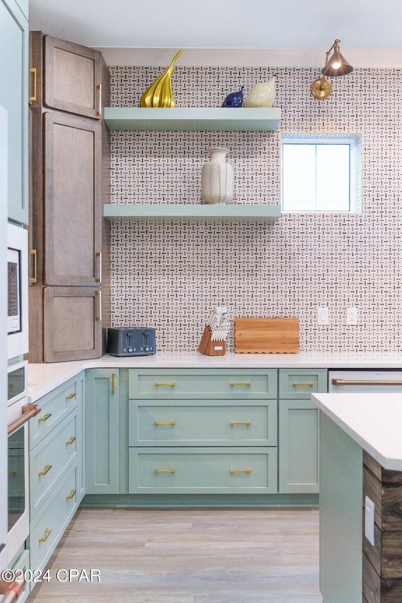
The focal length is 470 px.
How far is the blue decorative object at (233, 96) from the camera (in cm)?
302.5
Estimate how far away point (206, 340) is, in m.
2.996
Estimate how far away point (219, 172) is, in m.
2.998
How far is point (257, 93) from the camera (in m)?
3.012
